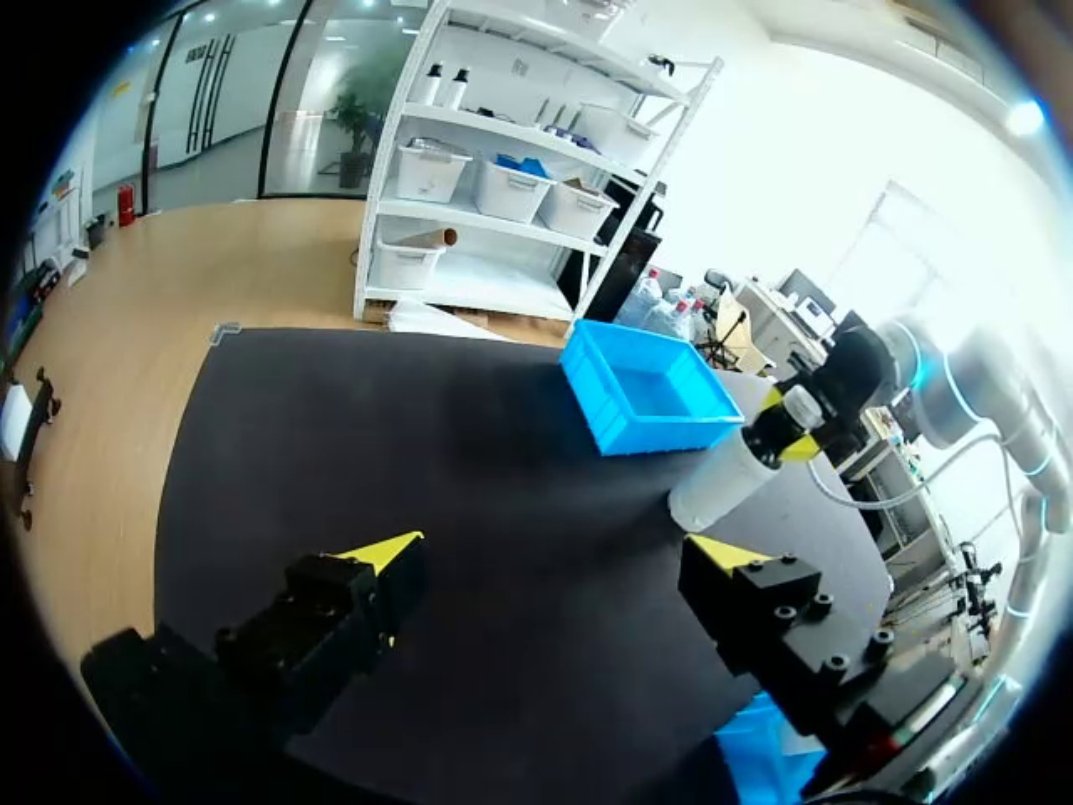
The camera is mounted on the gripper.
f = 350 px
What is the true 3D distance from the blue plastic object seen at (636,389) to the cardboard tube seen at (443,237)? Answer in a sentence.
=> The blue plastic object seen at (636,389) and the cardboard tube seen at (443,237) are 115.6 cm apart.
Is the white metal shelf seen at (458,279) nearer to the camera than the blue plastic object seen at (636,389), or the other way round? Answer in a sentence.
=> The blue plastic object seen at (636,389) and the white metal shelf seen at (458,279) differ in depth, and the closer of them is the blue plastic object.
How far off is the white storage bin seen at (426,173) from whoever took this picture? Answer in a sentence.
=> From the lens, the white storage bin seen at (426,173) is about 103.5 cm away.
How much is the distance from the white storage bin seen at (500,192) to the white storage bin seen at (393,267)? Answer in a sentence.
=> The distance separating the white storage bin seen at (500,192) and the white storage bin seen at (393,267) is roughly 53.6 cm.
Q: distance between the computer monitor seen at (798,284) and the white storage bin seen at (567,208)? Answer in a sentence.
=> The distance of the computer monitor seen at (798,284) from the white storage bin seen at (567,208) is about 223.5 cm.
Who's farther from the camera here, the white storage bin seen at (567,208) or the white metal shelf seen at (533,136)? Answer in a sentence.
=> In this photo, of the white storage bin seen at (567,208) and the white metal shelf seen at (533,136), the more distant one is the white storage bin.
